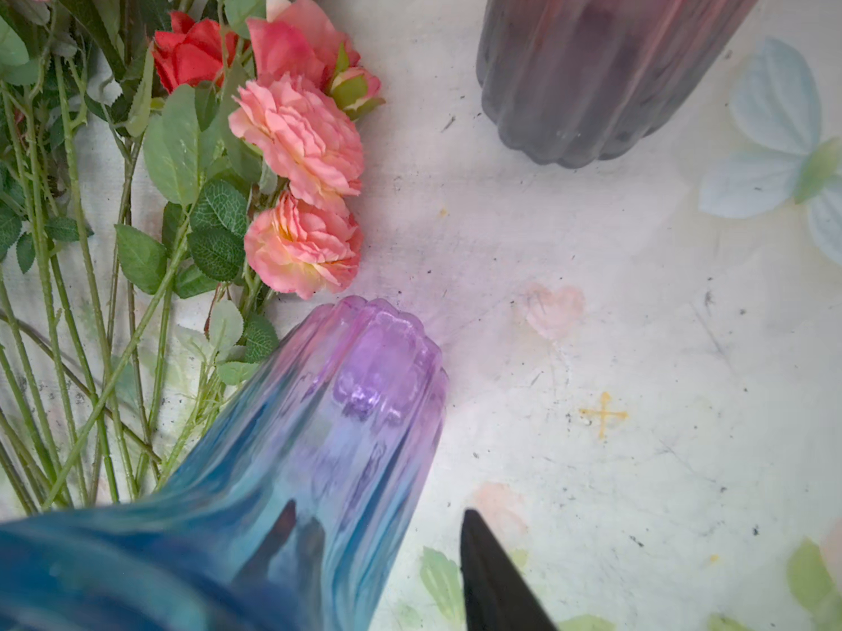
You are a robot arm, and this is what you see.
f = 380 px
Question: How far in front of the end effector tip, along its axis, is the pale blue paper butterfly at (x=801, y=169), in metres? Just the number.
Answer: 0.145

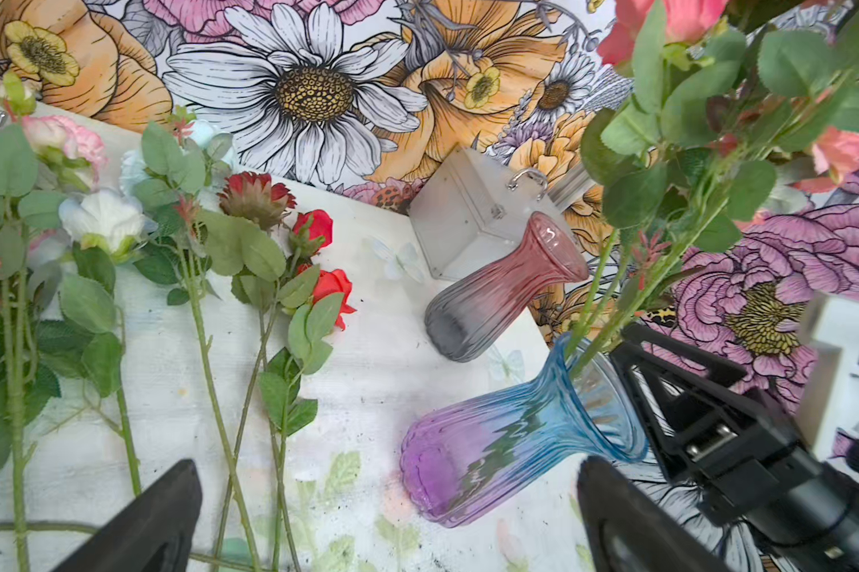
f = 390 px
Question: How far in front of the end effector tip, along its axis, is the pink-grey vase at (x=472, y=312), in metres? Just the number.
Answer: 0.384

